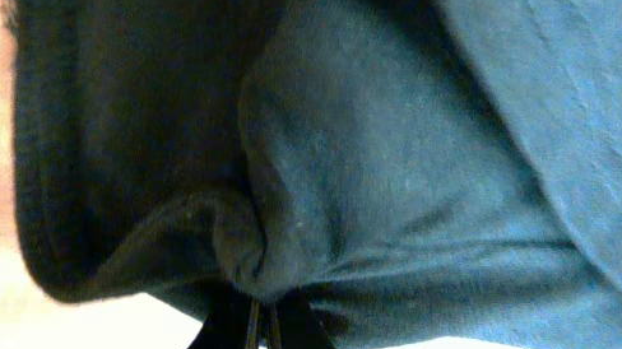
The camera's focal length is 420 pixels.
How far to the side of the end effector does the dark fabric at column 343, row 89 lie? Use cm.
Something like 1.9 centimeters right.
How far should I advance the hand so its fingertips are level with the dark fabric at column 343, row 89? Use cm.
2.2 centimeters or so.
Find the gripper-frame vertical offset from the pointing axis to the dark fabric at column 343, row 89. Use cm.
Go 3.9 centimeters up.
